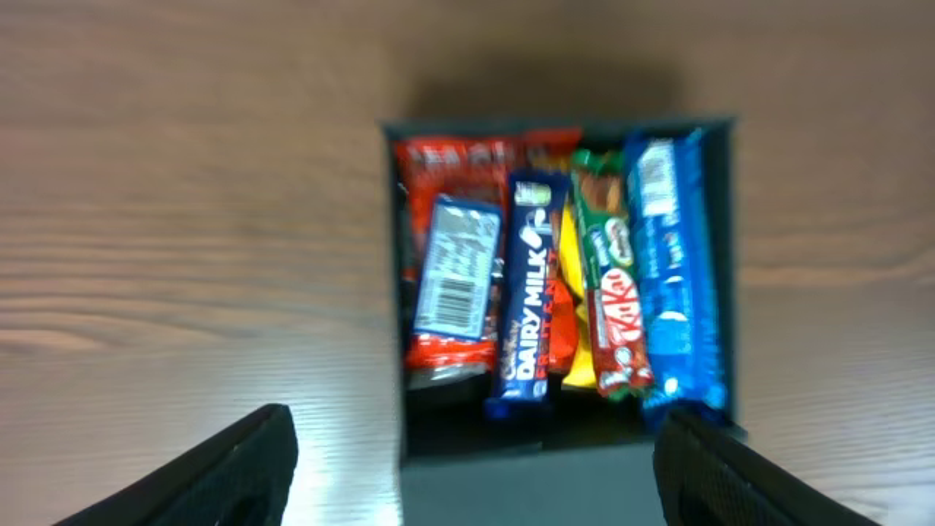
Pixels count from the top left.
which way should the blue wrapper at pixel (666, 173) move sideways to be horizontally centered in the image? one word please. Left
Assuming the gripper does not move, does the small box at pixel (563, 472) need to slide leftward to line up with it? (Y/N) Y
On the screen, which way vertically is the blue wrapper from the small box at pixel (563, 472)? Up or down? Up
